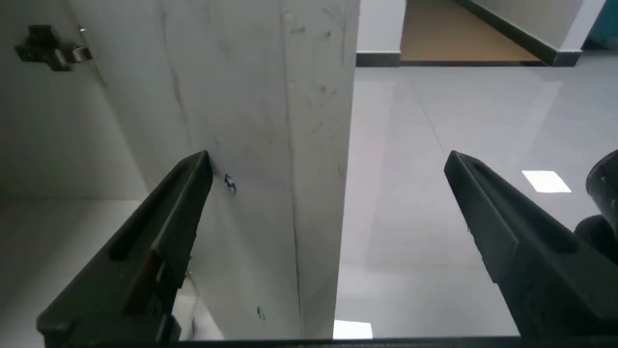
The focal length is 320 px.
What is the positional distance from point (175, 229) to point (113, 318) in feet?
0.10

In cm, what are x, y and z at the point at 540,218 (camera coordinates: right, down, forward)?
(6.3, 1.1, 8.3)

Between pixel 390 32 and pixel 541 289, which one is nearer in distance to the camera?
pixel 541 289

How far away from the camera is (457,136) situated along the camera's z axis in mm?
1127

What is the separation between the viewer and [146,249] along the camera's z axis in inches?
3.00

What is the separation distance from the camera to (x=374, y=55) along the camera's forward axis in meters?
1.64

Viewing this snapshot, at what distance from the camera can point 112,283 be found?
6.7cm

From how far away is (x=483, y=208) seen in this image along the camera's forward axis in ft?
0.31

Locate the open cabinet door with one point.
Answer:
(320, 144)

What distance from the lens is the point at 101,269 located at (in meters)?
0.07

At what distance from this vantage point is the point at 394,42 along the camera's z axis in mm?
1629

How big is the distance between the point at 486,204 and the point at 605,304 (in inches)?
1.42

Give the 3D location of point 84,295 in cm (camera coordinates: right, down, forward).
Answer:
(-4.6, 2.5, 6.5)

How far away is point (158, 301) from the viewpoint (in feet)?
0.25

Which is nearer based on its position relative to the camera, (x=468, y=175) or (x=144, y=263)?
(x=144, y=263)

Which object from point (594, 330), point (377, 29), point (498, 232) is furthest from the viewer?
point (377, 29)
